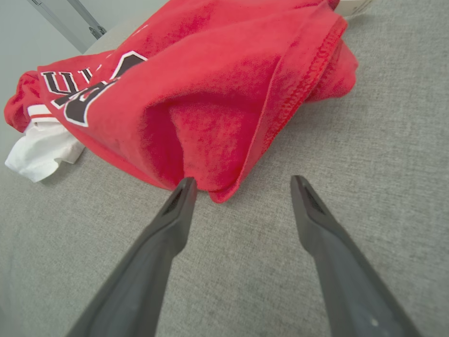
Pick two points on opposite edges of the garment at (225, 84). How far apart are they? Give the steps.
Physical size: about 17.7 cm
Edges: (95, 152), (346, 22)
Size in pixels = sqrt((346 - 95)^2 + (152 - 22)^2) = 283 px
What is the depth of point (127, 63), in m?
0.206
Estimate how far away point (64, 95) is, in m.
0.203
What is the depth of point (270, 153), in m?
0.151
